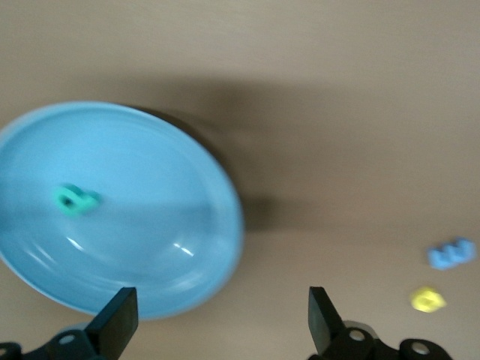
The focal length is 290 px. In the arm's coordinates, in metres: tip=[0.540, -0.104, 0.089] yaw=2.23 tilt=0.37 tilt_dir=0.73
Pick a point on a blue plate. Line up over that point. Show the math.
Blue plate: at (162, 234)
Going straight down, the gripper lands at: (226, 216)
Gap right in the picture ≈ -0.057 m
Gap up in the picture ≈ -0.023 m
Picture right, in the arm's axes = (cos(yaw), sin(yaw)) = (cos(2.23), sin(2.23)) = (-0.612, 0.790)
Picture up, in the arm's axes = (-sin(yaw), cos(yaw)) = (-0.790, -0.612)
Move = gap right × picture right + gap up × picture up = -0.057 × (-0.612, 0.790) + (-0.023) × (-0.790, -0.612) = (0.053, -0.031) m
New position = tip + move = (0.540, -0.104) + (0.053, -0.031) = (0.593, -0.135) m
Distance to move = √(0.053² + (-0.031)²) = 0.061 m
Lined up already (within 0.02 m)? 0.061 ≥ 0.02, so no
